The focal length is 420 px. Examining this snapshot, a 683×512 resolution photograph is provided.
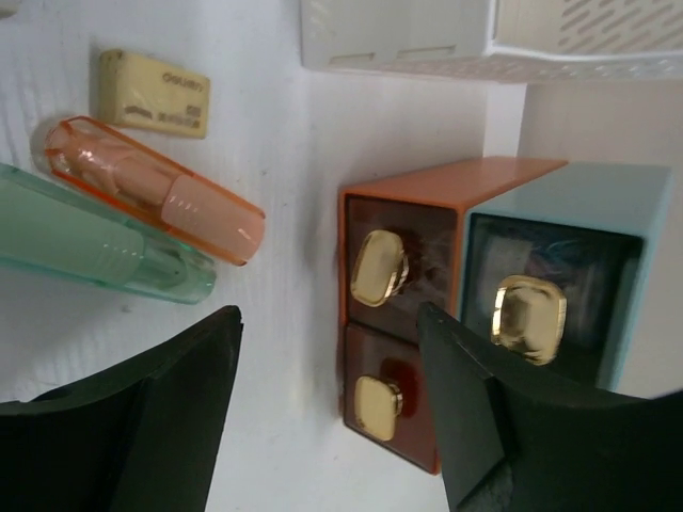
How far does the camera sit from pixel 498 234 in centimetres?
18.5

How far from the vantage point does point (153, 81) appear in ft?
0.437

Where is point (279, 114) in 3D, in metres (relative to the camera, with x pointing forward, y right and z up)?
(0.192, -0.030, 0.066)

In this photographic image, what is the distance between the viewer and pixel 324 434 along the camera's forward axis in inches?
10.95

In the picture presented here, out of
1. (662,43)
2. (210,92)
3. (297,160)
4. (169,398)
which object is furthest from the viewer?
(662,43)

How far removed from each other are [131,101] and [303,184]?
0.318 feet

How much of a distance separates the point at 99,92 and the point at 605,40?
35.8 cm

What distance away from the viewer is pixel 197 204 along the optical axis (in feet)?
0.505

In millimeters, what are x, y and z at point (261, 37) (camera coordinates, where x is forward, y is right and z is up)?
(176, -34, 93)

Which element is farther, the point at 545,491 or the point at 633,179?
the point at 633,179

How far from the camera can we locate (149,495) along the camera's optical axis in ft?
0.263

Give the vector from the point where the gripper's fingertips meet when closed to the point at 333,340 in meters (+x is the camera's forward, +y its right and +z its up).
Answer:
(0.115, -0.001, -0.032)

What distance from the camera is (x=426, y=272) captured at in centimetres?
21.4

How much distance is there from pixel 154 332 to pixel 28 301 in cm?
4.6

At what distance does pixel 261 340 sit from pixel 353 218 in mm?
82

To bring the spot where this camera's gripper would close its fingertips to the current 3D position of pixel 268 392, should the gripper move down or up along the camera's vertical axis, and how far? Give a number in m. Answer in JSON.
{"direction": "down", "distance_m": 0.052}

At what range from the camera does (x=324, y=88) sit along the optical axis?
0.213 metres

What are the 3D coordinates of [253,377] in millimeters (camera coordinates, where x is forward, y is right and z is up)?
(214, -46, -60)

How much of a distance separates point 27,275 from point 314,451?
20.5 centimetres

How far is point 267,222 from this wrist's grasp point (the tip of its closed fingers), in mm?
70

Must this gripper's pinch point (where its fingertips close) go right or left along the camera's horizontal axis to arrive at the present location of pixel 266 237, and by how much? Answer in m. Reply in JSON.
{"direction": "left", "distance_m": 0.032}

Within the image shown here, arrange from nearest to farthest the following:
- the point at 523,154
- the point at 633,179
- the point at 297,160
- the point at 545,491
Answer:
the point at 545,491
the point at 297,160
the point at 633,179
the point at 523,154

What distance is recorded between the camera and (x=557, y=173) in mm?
286

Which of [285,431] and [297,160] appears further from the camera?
[285,431]

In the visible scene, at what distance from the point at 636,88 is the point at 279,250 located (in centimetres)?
43.9

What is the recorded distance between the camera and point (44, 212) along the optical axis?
0.116 m

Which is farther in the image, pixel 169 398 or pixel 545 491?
pixel 169 398
